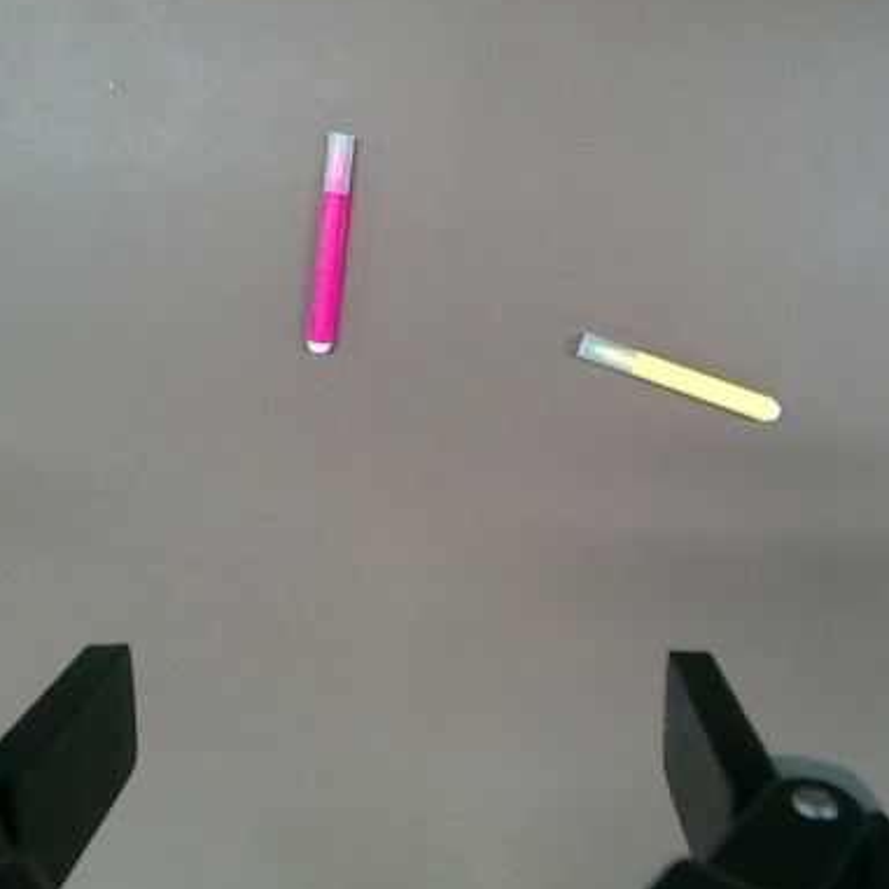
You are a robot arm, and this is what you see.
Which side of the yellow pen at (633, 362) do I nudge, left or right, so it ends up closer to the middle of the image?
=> Right
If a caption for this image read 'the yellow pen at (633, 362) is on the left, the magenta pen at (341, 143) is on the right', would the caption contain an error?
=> Yes
